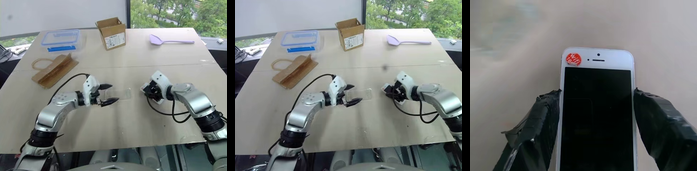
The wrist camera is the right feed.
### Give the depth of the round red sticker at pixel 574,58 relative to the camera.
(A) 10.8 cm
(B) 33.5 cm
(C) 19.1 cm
(A)

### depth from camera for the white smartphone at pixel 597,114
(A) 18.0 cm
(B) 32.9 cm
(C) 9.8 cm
(C)

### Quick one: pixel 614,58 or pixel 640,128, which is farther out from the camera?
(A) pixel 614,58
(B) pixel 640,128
(A)

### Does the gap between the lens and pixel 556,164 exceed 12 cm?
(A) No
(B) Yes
(A)

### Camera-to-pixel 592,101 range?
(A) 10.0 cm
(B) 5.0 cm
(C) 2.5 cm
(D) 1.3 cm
(A)

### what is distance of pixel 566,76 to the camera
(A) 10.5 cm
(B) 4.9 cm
(A)

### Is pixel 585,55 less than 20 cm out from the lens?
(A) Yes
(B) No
(A)

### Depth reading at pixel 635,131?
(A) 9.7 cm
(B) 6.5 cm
(A)

